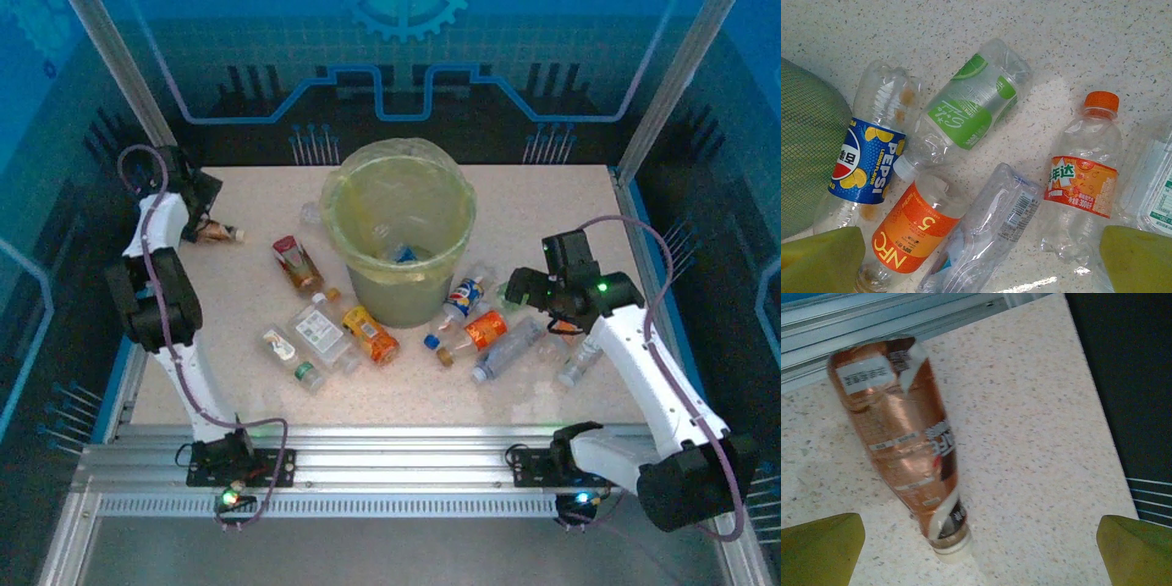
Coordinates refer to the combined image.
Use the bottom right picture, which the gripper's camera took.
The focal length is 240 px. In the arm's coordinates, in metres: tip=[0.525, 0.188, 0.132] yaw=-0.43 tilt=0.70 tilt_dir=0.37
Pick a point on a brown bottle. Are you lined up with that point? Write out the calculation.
Brown bottle: pixel (904, 439)
Going straight down, the gripper lands at: (929, 495)
Error right in the picture ~ -0.017 m
Error up in the picture ~ 0.034 m
Picture right, in the arm's axes = (cos(yaw), sin(yaw)) = (cos(-0.43), sin(-0.43)) = (0.909, -0.417)
Picture up, in the arm's axes = (-sin(yaw), cos(yaw)) = (0.417, 0.909)
Move = error right * picture right + error up * picture up = -0.017 * (0.909, -0.417) + 0.034 * (0.417, 0.909) = (-0.001, 0.038) m
New position = tip + move = (0.525, 0.188) + (-0.001, 0.038) = (0.524, 0.226) m
Length of the move = sqrt((-0.001)**2 + 0.038**2) = 0.038 m
Lined up (within 0.02 m)? 0.038 >= 0.02, so no
